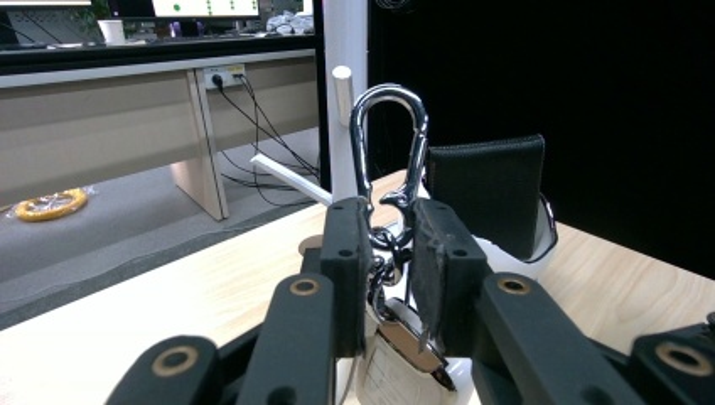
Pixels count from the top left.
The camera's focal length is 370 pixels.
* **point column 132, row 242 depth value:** 1.535m
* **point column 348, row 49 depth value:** 0.174m
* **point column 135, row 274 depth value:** 1.349m
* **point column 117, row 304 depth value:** 0.331m
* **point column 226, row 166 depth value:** 2.109m
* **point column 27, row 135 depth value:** 1.122m
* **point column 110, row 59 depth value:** 0.836m
